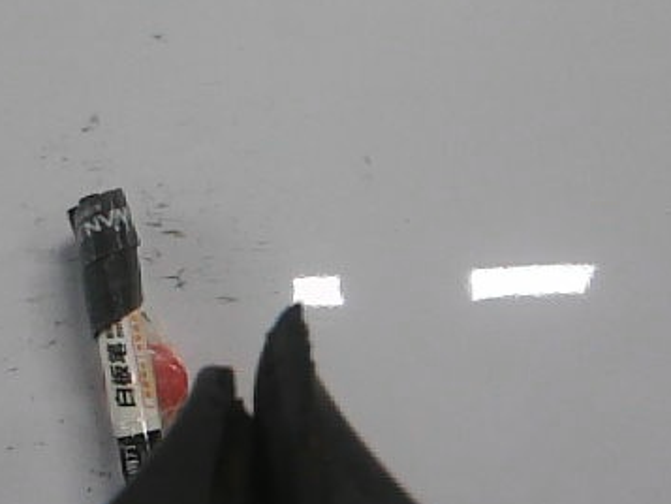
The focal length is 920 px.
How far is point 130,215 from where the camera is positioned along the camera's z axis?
0.312m

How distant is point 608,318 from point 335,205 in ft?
0.347

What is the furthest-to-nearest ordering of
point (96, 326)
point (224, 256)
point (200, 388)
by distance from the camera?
1. point (224, 256)
2. point (96, 326)
3. point (200, 388)

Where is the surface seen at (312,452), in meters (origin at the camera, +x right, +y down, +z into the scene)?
(-0.002, 0.020, 0.094)

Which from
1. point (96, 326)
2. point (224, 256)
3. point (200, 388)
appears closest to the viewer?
point (200, 388)

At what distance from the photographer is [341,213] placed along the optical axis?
0.339 meters

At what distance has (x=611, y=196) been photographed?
1.152ft

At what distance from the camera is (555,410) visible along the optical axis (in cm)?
33.6

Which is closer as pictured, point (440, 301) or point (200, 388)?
point (200, 388)

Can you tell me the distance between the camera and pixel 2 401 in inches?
12.48

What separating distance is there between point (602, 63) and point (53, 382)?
23.5 cm

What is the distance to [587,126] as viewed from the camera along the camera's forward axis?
354 millimetres

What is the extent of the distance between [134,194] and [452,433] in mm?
142

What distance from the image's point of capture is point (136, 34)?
0.339 meters

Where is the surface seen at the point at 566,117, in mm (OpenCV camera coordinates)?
(86, -51, 354)

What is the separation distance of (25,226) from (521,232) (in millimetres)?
181

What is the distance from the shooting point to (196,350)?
327mm

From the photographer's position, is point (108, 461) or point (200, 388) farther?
point (108, 461)

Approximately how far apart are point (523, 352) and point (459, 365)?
24mm

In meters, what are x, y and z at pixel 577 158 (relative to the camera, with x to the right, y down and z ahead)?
(0.090, -0.035, 0.352)

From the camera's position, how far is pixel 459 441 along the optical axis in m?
0.331

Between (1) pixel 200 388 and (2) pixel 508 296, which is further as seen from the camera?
(2) pixel 508 296

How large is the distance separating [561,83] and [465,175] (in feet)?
0.171
